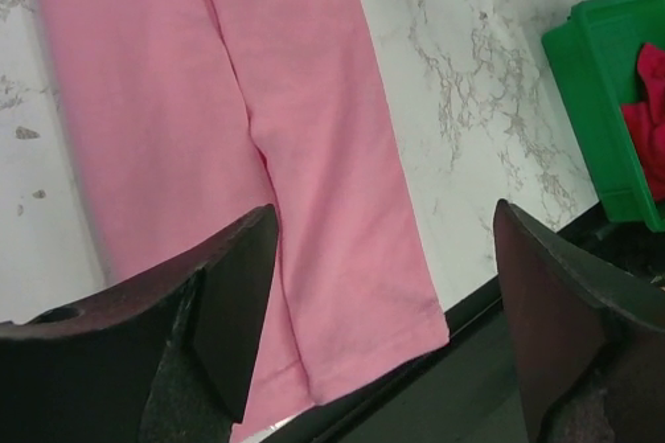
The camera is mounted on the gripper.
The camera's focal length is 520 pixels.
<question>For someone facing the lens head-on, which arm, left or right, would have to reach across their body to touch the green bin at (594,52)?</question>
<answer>right</answer>
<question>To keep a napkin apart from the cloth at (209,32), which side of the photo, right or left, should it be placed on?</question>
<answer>right</answer>
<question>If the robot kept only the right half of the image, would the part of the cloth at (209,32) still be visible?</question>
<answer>no</answer>
